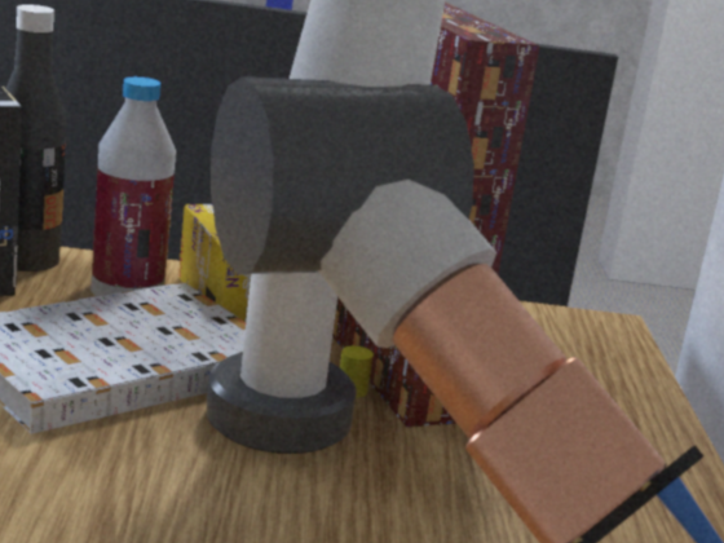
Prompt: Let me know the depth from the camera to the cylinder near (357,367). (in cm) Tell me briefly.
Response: Roughly 97.5 cm.

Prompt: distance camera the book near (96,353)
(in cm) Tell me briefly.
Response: About 94.3 cm.

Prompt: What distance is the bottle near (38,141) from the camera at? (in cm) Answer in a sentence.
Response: It's 109.5 cm away.

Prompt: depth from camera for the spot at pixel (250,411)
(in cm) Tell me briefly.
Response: Depth: 87.4 cm.

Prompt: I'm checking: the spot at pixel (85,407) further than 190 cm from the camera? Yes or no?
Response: no

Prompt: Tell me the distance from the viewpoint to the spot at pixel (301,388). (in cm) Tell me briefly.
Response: 89.2 cm.

